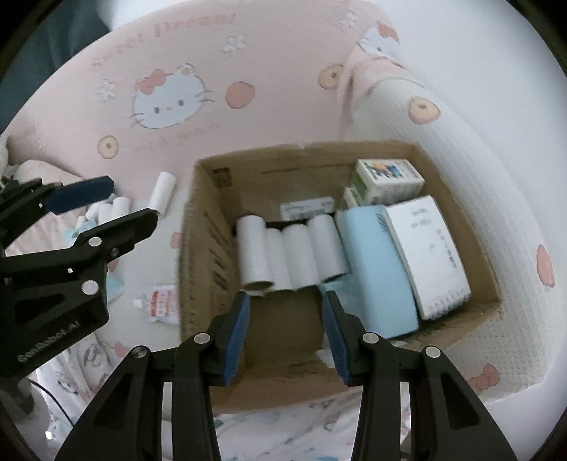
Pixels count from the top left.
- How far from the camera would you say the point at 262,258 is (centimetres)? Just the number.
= 28.0
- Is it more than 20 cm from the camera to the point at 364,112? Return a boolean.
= true
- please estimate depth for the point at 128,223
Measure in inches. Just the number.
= 6.3
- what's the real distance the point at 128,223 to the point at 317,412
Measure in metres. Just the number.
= 0.286
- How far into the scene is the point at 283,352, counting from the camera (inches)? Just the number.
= 10.6
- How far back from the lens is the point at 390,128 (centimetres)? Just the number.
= 28.9
